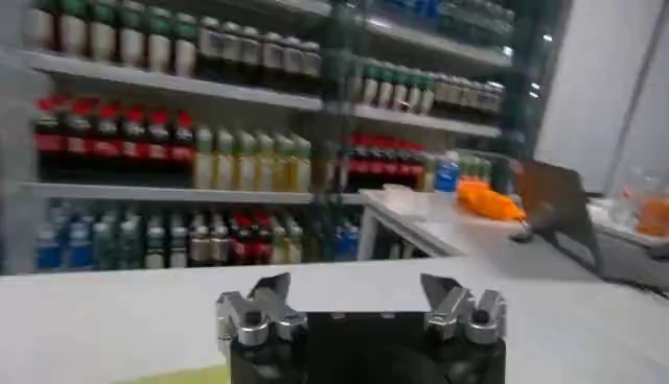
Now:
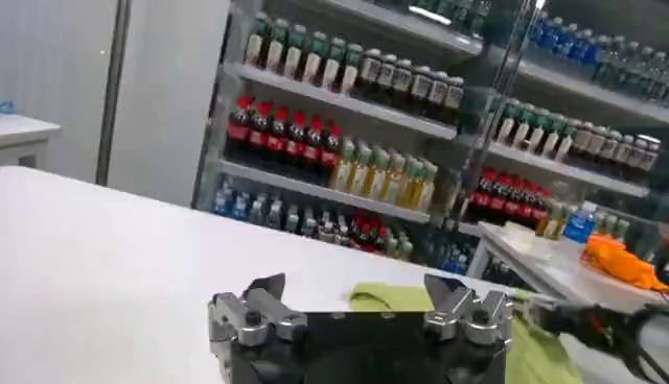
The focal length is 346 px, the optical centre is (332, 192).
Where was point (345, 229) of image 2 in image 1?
[222, 229]
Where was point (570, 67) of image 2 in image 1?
[416, 21]
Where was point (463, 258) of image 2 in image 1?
[355, 229]
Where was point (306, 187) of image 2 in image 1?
[163, 192]
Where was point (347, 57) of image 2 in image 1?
[176, 31]
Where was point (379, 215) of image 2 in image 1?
[262, 205]
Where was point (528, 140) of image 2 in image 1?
[392, 99]
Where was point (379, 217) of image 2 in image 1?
[262, 207]
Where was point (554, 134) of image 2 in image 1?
[415, 89]
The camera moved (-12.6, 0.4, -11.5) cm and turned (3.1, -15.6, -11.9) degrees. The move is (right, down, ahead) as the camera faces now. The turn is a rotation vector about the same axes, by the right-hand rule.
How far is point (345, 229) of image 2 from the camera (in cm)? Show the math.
Same point in image 1: (222, 229)
Lens distortion: small
Without the rotation = (222, 229) rotated by (-3.1, 15.6, 11.9) degrees = (312, 233)
Shift in x = 312 - 345 = -33 px
Pixels from centre = 312 - 332 = -20 px
Depth = (focal length × move right - pixels from centre × move ahead) / shift = (346 × (-12.6) - (-20) × (-11.5)) / (-33) = (-4359.6 - 230) / (-33) = -4589.6 / (-33) = 139.1 cm
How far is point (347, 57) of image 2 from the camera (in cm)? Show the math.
Same point in image 1: (176, 31)
Lens distortion: small
Without the rotation = (176, 31) rotated by (-3.1, 15.6, 11.9) degrees = (311, 46)
Shift in x = 311 - 347 = -36 px
Pixels from centre = 311 - 332 = -21 px
Depth = (focal length × move right - pixels from centre × move ahead) / shift = (346 × (-12.6) - (-21) × (-11.5)) / (-36) = (-4359.6 - 241.5) / (-36) = -4601.1 / (-36) = 127.8 cm
